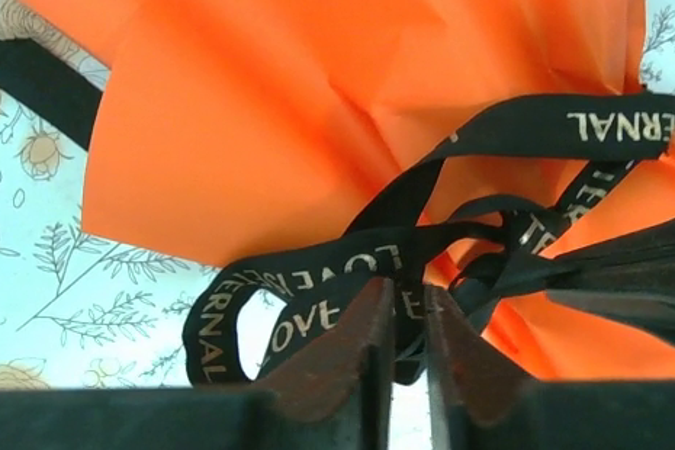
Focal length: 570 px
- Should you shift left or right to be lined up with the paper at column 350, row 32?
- Left.
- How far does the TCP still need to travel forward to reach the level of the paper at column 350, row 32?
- 0.111 m.
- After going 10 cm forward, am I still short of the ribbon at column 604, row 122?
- No.
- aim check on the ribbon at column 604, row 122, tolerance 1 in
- No.
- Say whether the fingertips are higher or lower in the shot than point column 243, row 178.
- Lower.
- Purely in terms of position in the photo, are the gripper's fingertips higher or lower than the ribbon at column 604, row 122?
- Lower.
